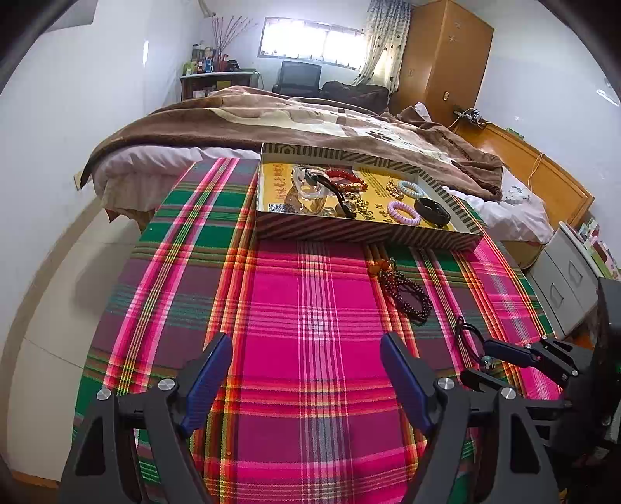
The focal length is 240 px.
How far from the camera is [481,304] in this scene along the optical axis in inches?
9.24

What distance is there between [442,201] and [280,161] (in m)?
0.308

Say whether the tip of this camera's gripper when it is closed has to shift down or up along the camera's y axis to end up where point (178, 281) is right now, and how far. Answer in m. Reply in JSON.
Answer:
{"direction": "up", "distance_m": 0.026}

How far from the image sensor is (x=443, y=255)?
28.8 centimetres

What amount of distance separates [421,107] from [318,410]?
2.275m

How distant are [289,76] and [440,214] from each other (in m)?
2.530

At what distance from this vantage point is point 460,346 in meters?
0.190

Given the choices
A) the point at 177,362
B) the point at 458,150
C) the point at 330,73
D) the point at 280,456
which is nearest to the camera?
the point at 280,456

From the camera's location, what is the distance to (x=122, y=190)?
0.463m

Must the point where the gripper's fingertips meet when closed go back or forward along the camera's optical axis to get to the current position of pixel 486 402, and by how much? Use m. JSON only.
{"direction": "back", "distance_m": 0.070}

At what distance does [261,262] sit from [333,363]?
0.115 meters

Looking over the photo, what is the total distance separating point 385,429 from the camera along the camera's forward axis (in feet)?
0.439

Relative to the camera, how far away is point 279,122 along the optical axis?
0.763 m

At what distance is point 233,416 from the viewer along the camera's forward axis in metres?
0.127

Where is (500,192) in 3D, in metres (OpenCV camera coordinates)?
(0.823, -0.336, 0.731)

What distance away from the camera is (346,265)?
0.789 ft

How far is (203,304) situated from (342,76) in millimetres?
2846

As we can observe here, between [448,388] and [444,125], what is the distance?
2390 millimetres

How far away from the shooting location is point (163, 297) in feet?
0.582

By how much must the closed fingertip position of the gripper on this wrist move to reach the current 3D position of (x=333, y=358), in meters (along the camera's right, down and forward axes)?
(0.019, 0.031, 0.039)

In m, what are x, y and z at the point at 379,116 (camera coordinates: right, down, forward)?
(0.594, -1.282, 1.606)

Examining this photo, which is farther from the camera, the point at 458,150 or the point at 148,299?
the point at 458,150

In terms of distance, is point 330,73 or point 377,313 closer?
point 377,313

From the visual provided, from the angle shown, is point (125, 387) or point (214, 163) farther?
point (214, 163)

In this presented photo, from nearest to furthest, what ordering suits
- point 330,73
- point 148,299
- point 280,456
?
1. point 280,456
2. point 148,299
3. point 330,73

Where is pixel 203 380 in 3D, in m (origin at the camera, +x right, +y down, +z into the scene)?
(-0.041, 0.043, 0.081)

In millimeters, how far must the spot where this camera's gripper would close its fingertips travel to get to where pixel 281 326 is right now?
56
